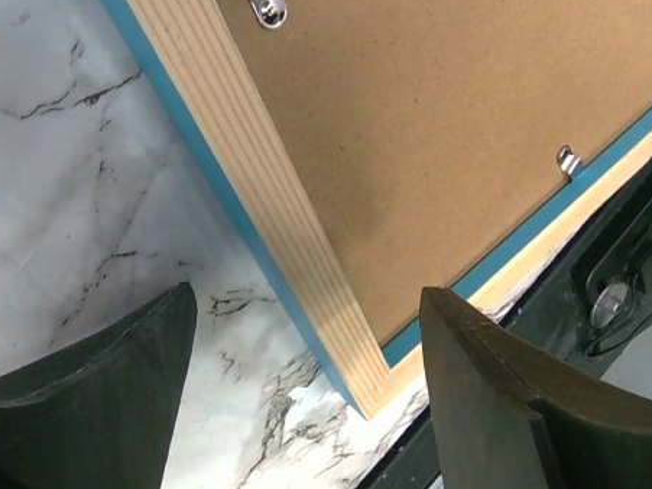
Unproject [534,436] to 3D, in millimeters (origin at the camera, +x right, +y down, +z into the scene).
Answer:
(26, 24, 70)

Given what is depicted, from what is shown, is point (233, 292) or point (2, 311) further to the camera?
point (233, 292)

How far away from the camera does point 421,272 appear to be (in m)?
0.191

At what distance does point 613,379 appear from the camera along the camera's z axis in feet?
1.208

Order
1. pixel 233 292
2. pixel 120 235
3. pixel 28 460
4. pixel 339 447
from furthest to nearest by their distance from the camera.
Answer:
pixel 339 447 > pixel 233 292 > pixel 120 235 > pixel 28 460

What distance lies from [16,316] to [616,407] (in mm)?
122

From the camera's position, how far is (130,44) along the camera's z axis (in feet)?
0.374

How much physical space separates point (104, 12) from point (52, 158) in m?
0.032

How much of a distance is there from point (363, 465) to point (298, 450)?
44mm

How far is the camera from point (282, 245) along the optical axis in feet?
0.455

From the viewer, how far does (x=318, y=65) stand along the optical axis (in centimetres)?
13.5

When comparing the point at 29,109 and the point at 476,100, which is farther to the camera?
the point at 476,100

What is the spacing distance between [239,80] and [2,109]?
1.83 inches

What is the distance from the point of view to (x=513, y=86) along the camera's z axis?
17.8 centimetres

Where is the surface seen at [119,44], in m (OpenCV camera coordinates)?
(-0.043, -0.042, 0.118)

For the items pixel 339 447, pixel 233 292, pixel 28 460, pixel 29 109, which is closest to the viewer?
pixel 28 460

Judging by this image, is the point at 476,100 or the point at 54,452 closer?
the point at 54,452

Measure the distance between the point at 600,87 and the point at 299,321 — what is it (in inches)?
5.59

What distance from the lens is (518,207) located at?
0.679 feet

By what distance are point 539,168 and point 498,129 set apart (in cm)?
3.4

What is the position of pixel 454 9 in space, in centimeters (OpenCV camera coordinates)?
(3.5, -6.4, 15.2)

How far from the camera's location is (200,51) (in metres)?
0.107

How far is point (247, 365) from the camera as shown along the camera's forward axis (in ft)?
0.582
